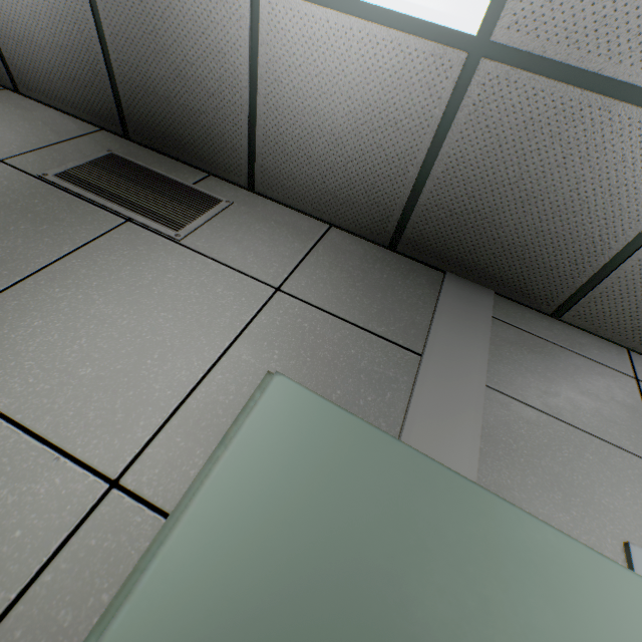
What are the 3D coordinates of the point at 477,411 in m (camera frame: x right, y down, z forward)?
(0.65, 0.38, 1.33)

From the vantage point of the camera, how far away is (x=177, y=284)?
151 centimetres

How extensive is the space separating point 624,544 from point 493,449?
48 cm

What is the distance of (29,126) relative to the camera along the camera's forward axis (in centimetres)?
216

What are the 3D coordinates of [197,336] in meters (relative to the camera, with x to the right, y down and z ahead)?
(-0.52, 0.07, 1.35)

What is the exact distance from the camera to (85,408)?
1.08m

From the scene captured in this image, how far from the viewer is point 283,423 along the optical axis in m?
0.93

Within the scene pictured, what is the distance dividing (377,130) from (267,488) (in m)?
1.62

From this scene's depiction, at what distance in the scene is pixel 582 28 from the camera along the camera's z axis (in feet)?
3.66

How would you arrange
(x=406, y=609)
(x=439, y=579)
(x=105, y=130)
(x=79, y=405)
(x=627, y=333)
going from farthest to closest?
(x=105, y=130), (x=627, y=333), (x=79, y=405), (x=439, y=579), (x=406, y=609)

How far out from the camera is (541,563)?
2.93 feet

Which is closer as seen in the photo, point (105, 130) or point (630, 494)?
point (630, 494)

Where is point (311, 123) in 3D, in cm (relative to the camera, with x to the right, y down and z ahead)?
(-5, -104, 169)

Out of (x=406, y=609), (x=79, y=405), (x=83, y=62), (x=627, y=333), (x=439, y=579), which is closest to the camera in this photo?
(x=406, y=609)

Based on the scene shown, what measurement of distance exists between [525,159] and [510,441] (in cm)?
121

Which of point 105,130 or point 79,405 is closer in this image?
point 79,405

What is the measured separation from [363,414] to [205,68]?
1.95 metres

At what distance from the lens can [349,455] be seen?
0.93 m

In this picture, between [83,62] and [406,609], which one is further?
[83,62]

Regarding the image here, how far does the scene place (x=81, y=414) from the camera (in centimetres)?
107

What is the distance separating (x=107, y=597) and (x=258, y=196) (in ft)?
6.63

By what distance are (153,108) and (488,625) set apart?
2.81m

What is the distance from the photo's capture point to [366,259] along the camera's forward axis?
1906 mm
